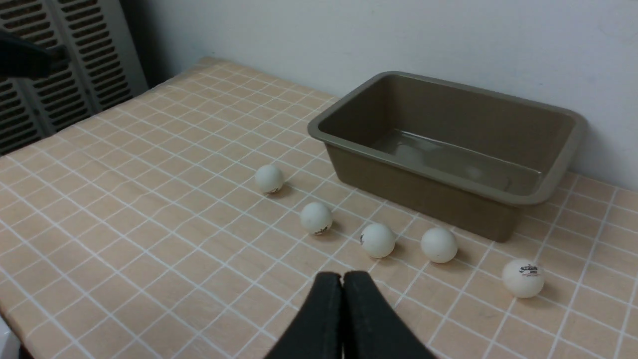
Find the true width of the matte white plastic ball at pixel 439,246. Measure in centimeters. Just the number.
4.0

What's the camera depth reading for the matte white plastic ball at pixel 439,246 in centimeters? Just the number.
49.2

